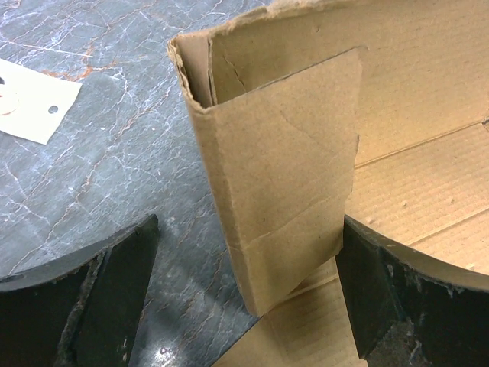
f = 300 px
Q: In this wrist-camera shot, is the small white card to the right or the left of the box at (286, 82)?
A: left
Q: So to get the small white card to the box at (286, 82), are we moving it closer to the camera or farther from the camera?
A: closer
